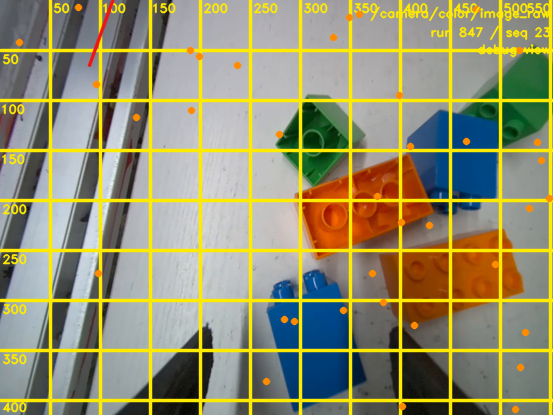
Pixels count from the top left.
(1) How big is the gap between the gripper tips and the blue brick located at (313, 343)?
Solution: Approx. 0.7cm
